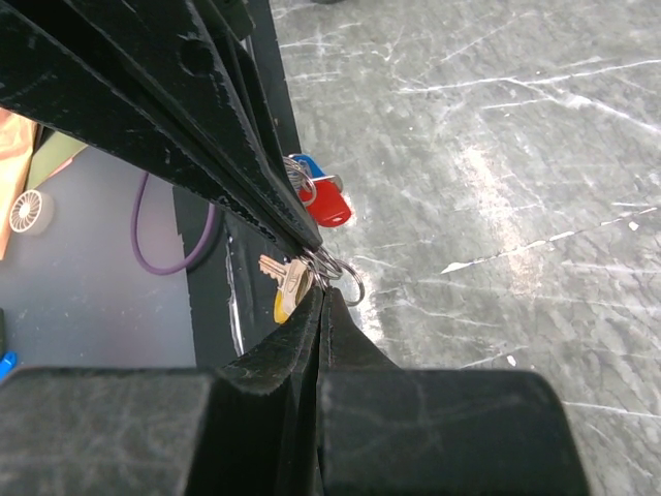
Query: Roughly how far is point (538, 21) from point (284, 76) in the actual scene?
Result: The direct distance between point (538, 21) and point (284, 76) works out to 275 millimetres.
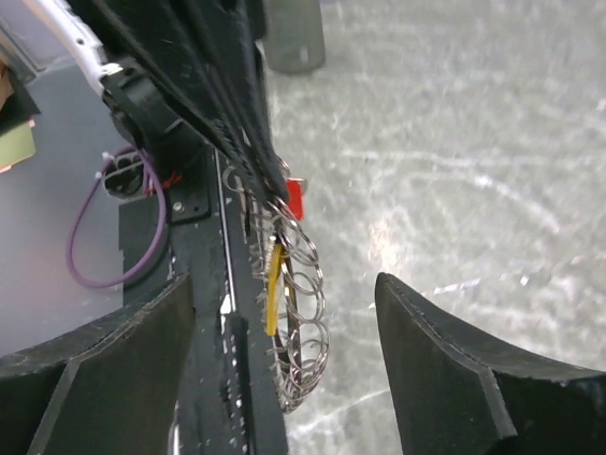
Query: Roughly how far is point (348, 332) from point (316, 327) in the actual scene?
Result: The direct distance between point (348, 332) and point (316, 327) works out to 32 millimetres.
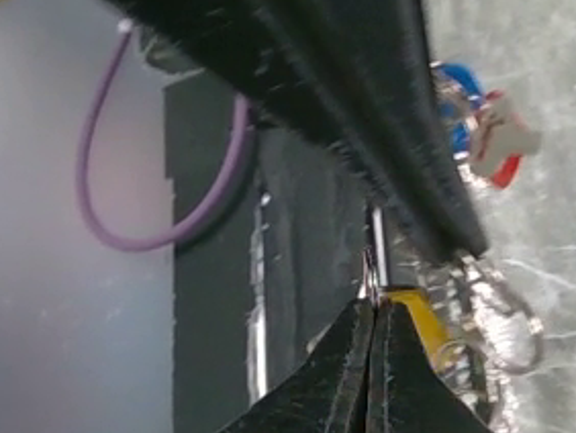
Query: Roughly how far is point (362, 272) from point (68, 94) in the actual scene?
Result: The direct distance between point (362, 272) and point (68, 94) works out to 260 millimetres.
